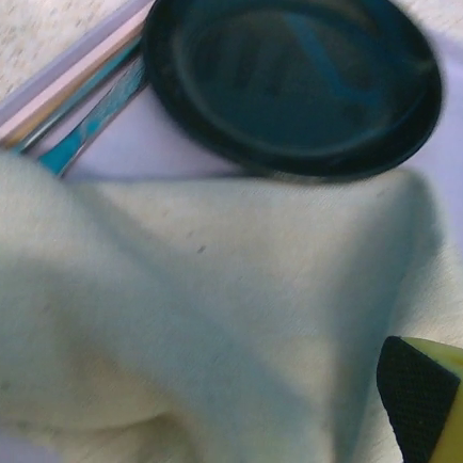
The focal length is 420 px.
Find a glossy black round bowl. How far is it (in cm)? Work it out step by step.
Position in the image: (294, 63)
Endpoints: (144, 45), (442, 88)
Size in the image = √((442 - 144)² + (88 - 45)²) = 301 px
True size ≈ 14.6 cm
Depth = focal length · true size / size in the image = 420 · 14.6 / 301 = 20.4 cm
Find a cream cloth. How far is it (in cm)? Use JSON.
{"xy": [152, 292], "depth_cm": 12.6}
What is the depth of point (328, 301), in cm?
14.8
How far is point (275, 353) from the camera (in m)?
0.138
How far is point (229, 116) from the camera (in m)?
0.194
